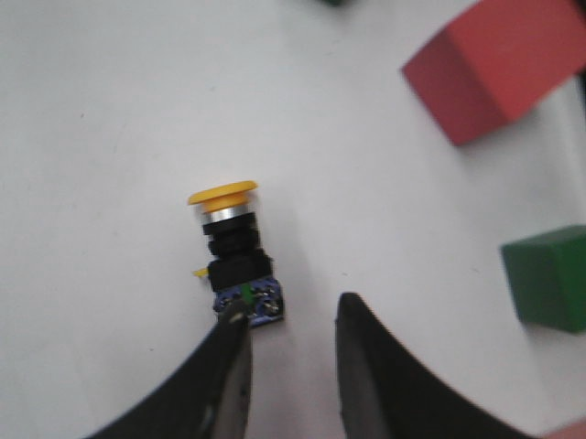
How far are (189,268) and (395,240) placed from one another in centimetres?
12.1

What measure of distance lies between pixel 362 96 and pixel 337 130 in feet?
0.083

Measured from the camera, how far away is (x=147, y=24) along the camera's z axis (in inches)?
10.08

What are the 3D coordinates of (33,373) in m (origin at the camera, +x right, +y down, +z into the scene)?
(-0.136, 0.088, 0.242)

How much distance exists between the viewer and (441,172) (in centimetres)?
27.4

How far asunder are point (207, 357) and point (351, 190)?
194 mm

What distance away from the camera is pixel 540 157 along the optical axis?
0.280 meters

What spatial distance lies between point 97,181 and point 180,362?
193 millimetres

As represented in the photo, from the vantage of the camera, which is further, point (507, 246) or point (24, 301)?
point (507, 246)

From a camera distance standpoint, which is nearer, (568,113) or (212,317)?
(212,317)

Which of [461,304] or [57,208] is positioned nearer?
[57,208]

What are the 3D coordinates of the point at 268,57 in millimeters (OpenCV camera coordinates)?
(-12, -89, 264)

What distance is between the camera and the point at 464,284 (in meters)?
0.273

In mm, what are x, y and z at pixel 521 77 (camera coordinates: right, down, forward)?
(111, -63, 218)

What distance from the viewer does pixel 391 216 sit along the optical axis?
270mm

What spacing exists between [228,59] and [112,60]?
6.4 centimetres

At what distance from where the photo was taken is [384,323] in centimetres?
9.6

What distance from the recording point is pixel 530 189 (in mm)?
279

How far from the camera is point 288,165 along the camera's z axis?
26.4 centimetres

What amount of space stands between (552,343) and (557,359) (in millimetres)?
10

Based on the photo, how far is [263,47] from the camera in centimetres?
26.4
